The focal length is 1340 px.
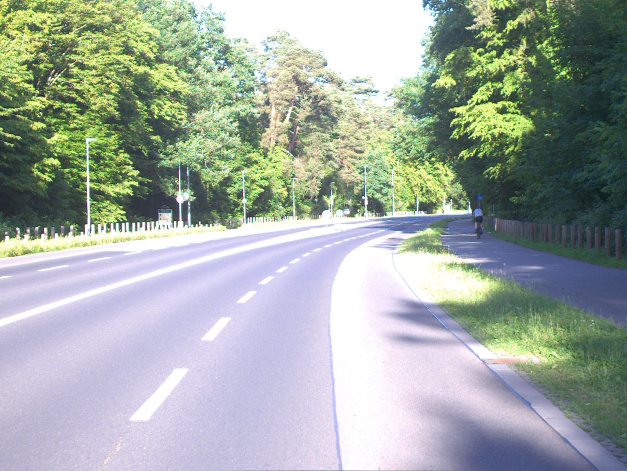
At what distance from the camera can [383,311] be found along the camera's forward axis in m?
20.2

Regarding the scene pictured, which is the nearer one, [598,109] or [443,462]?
[443,462]

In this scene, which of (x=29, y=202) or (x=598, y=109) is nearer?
(x=598, y=109)

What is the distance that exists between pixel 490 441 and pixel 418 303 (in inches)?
520

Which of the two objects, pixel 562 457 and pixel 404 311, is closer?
pixel 562 457

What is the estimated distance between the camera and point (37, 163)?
65492mm

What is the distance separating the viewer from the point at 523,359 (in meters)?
14.2

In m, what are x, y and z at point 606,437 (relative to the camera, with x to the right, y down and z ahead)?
(2.03, 1.39, 9.28)

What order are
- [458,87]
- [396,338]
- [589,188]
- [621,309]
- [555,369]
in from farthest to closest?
[458,87], [589,188], [621,309], [396,338], [555,369]

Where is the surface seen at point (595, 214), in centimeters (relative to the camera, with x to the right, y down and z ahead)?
(950, -72, 4522)

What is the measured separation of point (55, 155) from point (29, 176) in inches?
67.7

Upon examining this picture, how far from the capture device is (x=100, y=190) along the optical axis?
71.0 m

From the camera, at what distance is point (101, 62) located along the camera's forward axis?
79.2 m

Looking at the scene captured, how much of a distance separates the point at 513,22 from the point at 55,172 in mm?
25798

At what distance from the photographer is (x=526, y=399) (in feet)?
36.4

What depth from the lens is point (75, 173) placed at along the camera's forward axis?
73.4 m

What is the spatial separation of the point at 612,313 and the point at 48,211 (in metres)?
53.1

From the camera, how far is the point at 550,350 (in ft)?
47.6

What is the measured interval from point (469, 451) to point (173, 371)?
4.88m

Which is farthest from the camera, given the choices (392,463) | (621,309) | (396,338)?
(621,309)

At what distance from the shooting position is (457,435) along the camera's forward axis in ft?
30.7

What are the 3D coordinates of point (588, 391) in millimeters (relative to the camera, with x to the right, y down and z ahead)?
(2350, 1323, 11476)

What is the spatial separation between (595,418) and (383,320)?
359 inches
